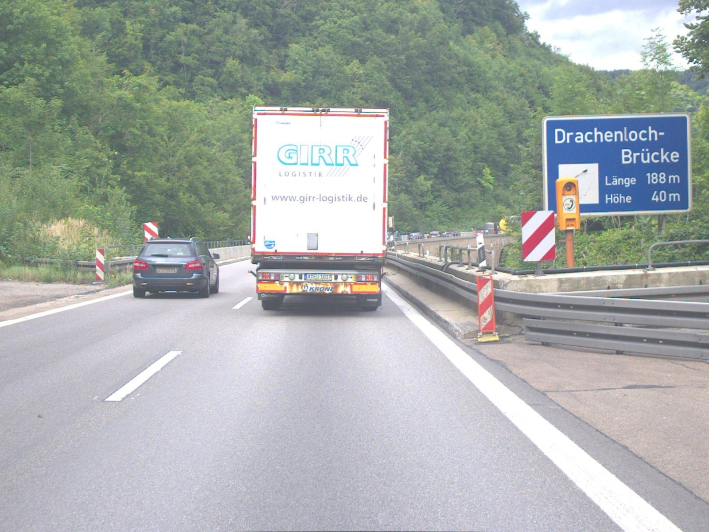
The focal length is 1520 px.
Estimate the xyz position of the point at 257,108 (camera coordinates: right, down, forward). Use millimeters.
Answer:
(-1760, -2828, 27526)

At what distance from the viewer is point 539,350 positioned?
20214mm

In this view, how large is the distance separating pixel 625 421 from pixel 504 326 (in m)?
9.98

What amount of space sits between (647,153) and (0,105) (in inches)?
2083

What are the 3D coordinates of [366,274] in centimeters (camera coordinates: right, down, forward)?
(23, 16, 2796)

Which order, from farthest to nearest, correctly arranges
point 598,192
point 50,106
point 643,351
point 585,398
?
1. point 50,106
2. point 598,192
3. point 643,351
4. point 585,398

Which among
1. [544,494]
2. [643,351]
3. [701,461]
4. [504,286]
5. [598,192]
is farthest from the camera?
[598,192]

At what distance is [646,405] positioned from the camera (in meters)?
13.7

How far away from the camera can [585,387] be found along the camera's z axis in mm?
15409

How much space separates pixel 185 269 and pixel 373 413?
895 inches

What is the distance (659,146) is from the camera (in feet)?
99.7

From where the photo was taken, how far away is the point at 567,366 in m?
17.8

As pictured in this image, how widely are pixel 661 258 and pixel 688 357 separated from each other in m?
8.93

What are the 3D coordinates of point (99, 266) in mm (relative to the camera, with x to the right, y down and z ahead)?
(-8251, 15, 49184)

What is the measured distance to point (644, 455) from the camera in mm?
10643

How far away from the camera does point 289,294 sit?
30164mm

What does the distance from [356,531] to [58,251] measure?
153ft

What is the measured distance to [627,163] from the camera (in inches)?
1211

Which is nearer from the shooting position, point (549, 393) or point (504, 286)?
point (549, 393)

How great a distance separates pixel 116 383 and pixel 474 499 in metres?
7.23

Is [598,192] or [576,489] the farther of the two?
[598,192]

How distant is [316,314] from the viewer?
2810 centimetres

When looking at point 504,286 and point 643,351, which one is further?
point 504,286
